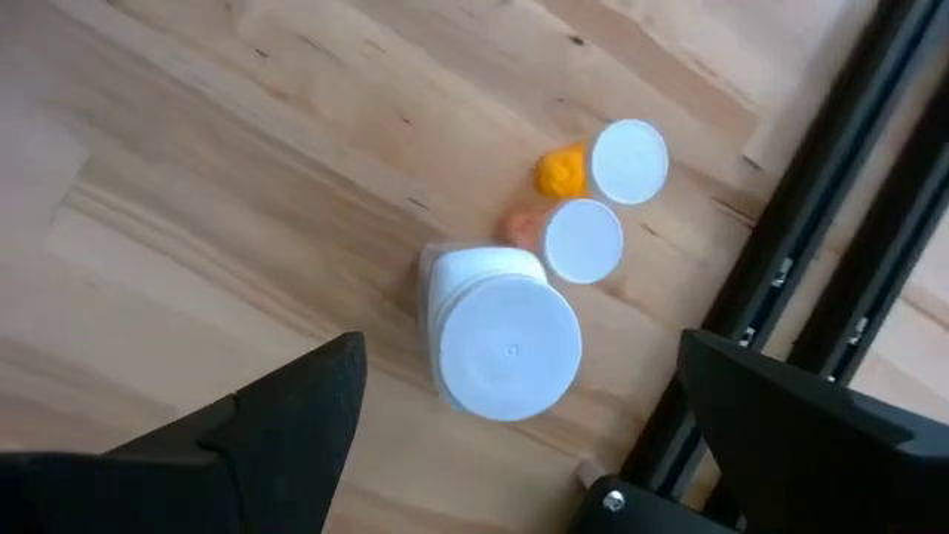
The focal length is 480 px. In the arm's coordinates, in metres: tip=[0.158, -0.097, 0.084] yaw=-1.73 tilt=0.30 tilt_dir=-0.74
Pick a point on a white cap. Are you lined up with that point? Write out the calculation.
White cap: pixel (627, 157)
Where the gripper would land: (513, 331)
Gap right in the image: about 0.040 m
Gap up in the image: about 0.048 m
Image right, in the arm's axes = (cos(yaw), sin(yaw)) = (cos(-1.73), sin(-1.73)) = (-0.159, -0.987)
Image up, in the arm's axes = (-sin(yaw), cos(yaw)) = (0.987, -0.159)
Move = gap right * image right + gap up * image up = 0.040 * (-0.159, -0.987) + 0.048 * (0.987, -0.159) = (0.041, -0.047) m
Goal = tip + move = (0.158, -0.097) + (0.041, -0.047) = (0.199, -0.144) m
Length of the move = sqrt(0.041^2 + (-0.047)^2) = 0.062 m
Lined up (within 0.02 m)? 0.062 >= 0.02, so no
